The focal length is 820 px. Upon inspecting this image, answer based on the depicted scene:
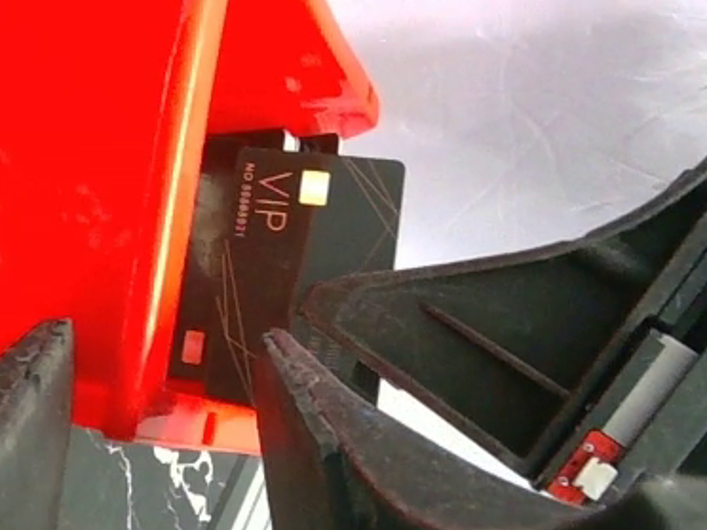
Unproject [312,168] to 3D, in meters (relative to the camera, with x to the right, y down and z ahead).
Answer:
(-0.014, -0.031, 0.270)

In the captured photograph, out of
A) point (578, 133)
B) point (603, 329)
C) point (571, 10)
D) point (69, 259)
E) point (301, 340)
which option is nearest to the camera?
point (69, 259)

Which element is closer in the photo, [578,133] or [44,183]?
[44,183]

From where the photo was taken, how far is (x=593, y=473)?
217 millimetres

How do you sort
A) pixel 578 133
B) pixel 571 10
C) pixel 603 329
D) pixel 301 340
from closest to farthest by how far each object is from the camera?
pixel 603 329, pixel 301 340, pixel 571 10, pixel 578 133

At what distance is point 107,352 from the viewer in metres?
0.139

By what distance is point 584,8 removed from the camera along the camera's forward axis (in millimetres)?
344

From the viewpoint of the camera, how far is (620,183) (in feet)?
1.280

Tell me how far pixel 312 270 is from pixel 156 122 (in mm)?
124

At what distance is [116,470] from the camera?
29.0cm

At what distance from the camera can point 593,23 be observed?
347 mm

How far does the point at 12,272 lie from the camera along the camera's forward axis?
14.7 centimetres

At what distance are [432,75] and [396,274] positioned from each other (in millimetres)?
146

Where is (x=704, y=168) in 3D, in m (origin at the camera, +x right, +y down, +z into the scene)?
(0.089, -0.025, 0.236)

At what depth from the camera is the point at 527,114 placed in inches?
14.84

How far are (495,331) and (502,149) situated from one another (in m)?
0.163

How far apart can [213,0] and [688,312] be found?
151 millimetres

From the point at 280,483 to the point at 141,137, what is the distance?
0.228 ft

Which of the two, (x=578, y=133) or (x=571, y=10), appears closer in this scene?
(x=571, y=10)

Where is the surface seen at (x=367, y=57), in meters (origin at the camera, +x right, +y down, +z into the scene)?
(0.005, -0.091, 0.370)

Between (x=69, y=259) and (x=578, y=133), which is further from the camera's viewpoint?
(x=578, y=133)

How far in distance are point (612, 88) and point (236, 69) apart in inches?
7.28

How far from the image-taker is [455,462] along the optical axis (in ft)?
0.304
